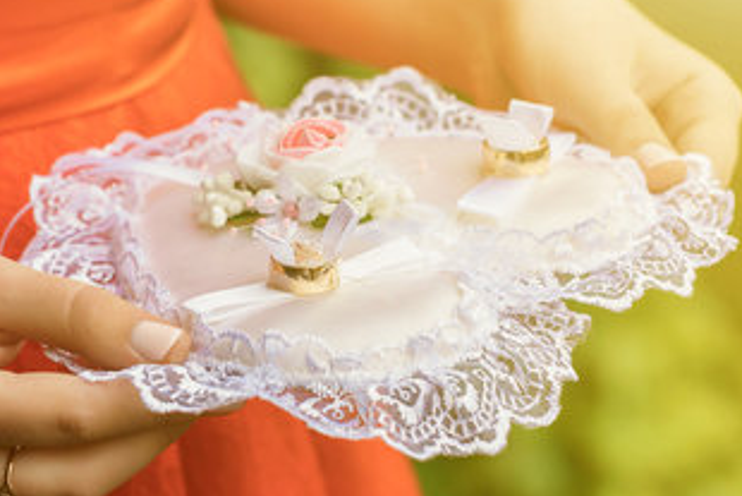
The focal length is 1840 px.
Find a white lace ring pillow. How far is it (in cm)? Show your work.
Pixel: (398, 259)
Opposite edges: (29, 250), (724, 255)
Size in pixels = sqrt((724 - 29)**2 + (255 - 250)**2) = 695 px
Physical size ~ 21.6 cm
Distance = focal length * physical size / size in pixels = 1840 * 21.6 / 695 = 57.2 cm
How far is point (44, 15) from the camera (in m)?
0.642
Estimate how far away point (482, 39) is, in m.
0.726
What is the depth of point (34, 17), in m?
0.640
